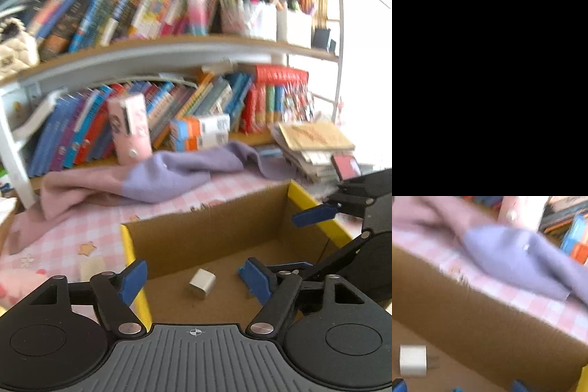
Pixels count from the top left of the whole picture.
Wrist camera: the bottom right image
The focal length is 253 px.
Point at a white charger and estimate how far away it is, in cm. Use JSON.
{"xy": [414, 361], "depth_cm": 25.8}
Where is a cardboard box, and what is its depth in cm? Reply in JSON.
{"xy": [467, 315], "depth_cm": 23.7}
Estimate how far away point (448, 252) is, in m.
0.45
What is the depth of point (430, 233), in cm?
49.2
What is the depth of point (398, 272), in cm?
26.0
